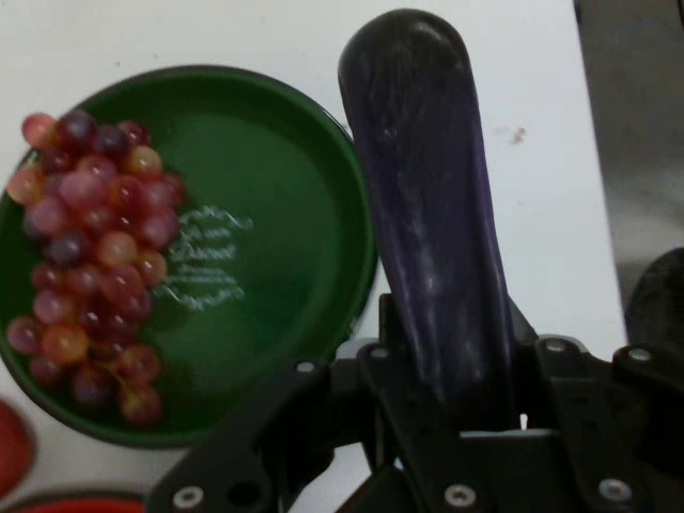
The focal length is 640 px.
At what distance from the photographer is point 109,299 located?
1.099 feet

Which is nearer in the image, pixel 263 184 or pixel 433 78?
pixel 433 78

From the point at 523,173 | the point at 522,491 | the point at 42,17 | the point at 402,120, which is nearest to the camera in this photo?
the point at 522,491

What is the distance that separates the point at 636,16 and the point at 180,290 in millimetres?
959

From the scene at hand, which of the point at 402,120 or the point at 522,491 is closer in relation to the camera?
the point at 522,491

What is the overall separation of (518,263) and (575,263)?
0.031m

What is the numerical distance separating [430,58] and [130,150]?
0.243 m

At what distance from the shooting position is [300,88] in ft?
1.332

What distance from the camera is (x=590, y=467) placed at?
0.335ft

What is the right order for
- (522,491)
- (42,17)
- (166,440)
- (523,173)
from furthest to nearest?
1. (42,17)
2. (523,173)
3. (166,440)
4. (522,491)

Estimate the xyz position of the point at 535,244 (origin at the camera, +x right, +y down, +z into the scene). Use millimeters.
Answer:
(109, -6, 365)

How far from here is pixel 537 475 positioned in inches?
4.23

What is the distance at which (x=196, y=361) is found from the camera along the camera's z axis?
353 mm

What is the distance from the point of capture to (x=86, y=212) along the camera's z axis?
333 millimetres

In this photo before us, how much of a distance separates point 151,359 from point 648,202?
0.816 metres

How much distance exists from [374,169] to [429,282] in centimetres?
3.2

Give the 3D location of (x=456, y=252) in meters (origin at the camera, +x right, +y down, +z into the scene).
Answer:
(0.029, -0.001, 0.163)

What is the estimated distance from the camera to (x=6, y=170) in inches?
15.97

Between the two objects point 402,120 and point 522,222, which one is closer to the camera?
point 402,120

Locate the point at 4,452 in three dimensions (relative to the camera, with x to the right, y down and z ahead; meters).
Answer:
(-0.167, 0.098, 0.322)

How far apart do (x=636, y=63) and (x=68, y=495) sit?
3.271ft

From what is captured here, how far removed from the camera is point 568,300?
13.97 inches

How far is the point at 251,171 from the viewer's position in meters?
0.386
